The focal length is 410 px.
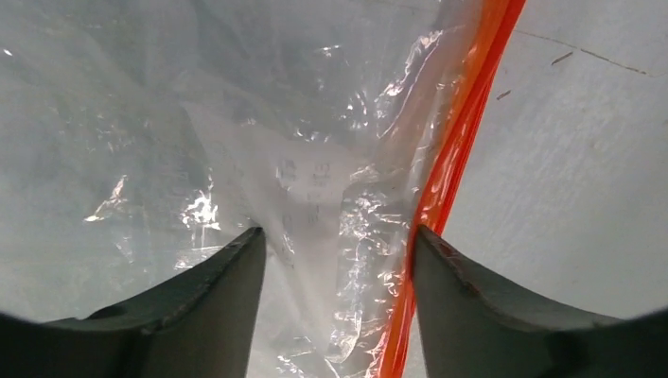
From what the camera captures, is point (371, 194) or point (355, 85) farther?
point (371, 194)

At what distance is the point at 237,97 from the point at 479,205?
0.304 ft

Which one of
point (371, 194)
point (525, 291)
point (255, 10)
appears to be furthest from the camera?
point (371, 194)

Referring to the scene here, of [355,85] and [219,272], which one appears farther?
[355,85]

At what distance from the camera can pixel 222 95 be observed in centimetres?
12.3

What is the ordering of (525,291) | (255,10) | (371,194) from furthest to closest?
(371,194), (255,10), (525,291)

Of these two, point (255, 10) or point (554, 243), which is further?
point (554, 243)

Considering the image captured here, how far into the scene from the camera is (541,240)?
158 millimetres

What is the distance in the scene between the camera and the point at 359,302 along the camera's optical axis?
0.171m

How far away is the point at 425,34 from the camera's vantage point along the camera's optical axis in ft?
0.378

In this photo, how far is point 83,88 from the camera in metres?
0.121

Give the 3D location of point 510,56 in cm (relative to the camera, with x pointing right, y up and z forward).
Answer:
(5.3, 4.0, 11.9)

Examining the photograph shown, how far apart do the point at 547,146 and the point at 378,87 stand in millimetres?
62

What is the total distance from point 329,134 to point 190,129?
44 mm

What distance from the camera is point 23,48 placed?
4.49 inches

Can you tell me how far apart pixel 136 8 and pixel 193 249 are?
0.280 feet

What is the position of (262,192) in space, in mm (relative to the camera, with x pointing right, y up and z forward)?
(-25, -1, 142)

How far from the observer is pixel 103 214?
0.477ft

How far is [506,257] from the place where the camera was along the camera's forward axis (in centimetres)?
16.3

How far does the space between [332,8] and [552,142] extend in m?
0.085

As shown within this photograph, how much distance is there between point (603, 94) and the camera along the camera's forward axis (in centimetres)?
12.6

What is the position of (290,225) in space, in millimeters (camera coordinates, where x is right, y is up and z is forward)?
(-16, -13, 150)
